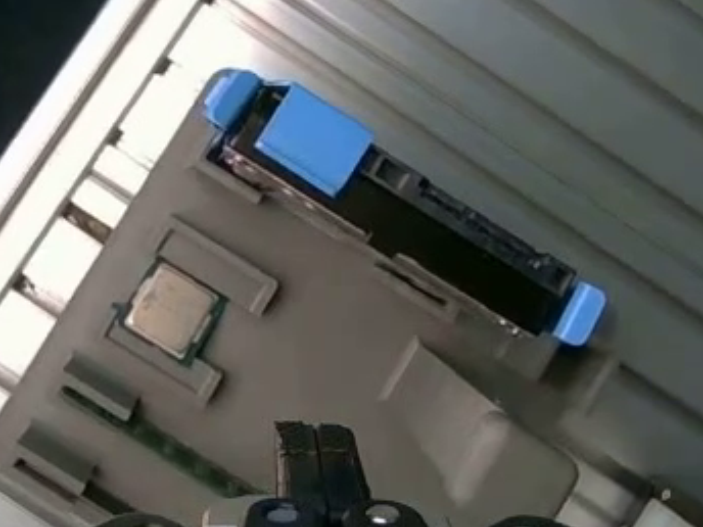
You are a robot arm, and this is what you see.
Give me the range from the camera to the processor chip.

Estimated at 13.9 inches.

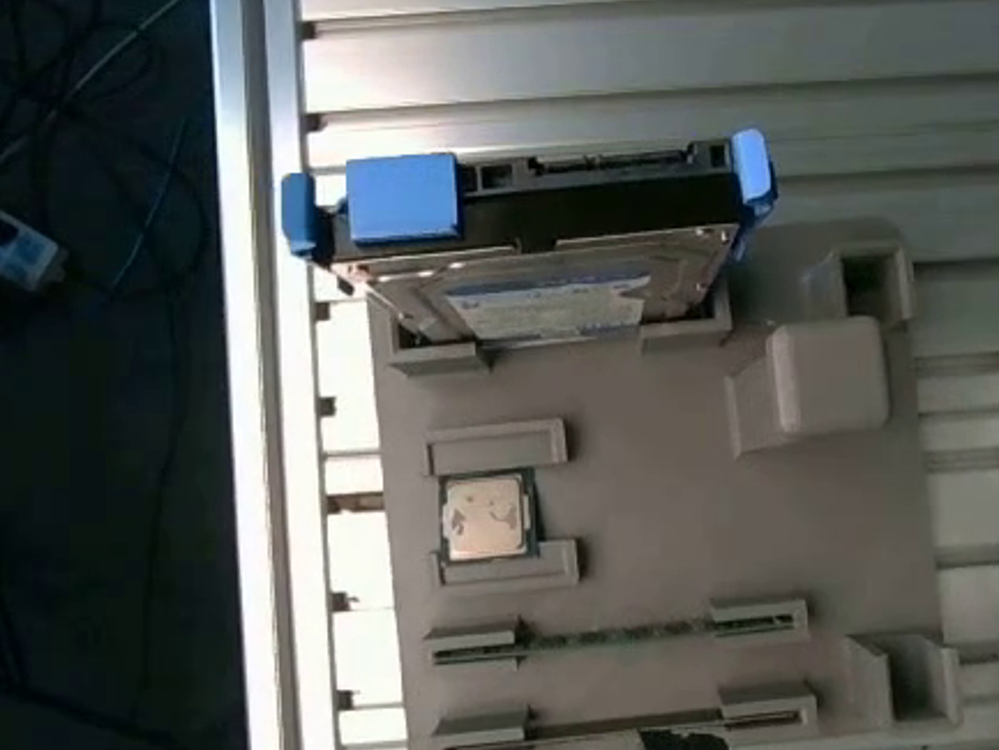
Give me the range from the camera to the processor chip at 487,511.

Estimated at 14.0 inches.

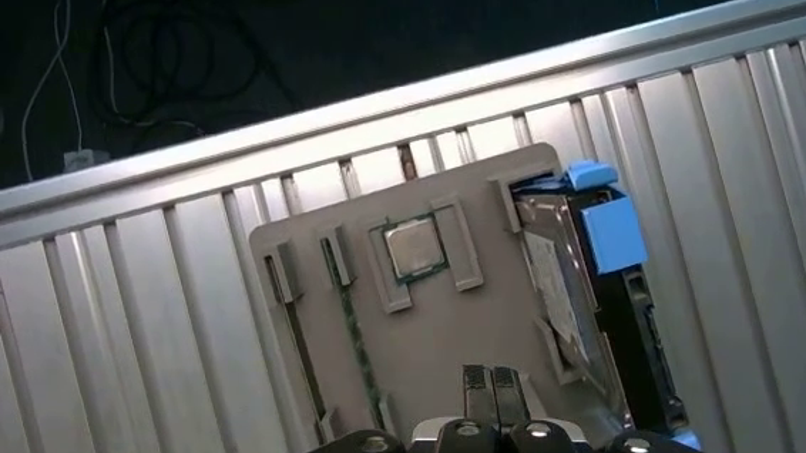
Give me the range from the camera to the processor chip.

Estimated at 14.0 inches.

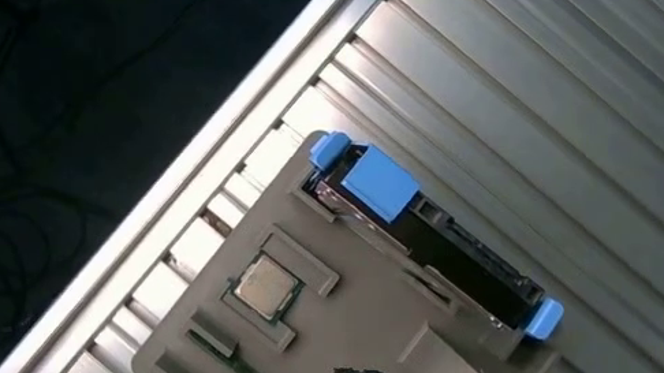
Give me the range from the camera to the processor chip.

Estimated at 14.0 inches.

